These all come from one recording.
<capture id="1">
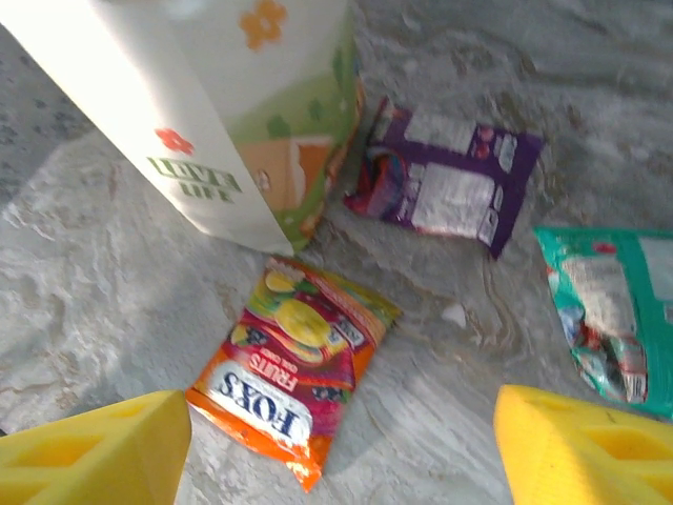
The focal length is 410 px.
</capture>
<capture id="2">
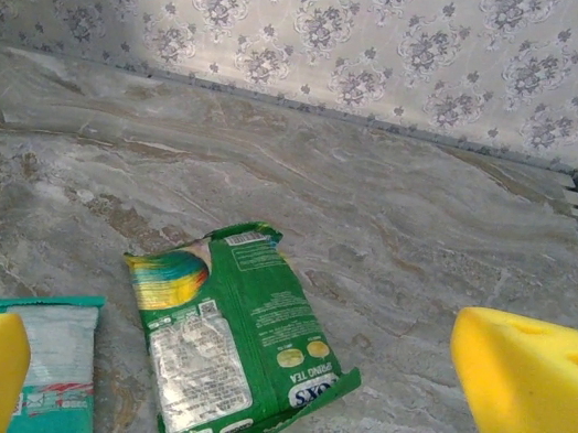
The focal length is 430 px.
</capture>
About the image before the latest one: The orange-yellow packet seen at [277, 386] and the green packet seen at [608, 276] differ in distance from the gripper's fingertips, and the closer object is the orange-yellow packet.
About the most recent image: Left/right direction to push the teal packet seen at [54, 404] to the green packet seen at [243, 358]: right.
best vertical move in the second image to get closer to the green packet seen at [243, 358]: down
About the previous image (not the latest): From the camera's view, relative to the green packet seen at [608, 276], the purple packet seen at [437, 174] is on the left.
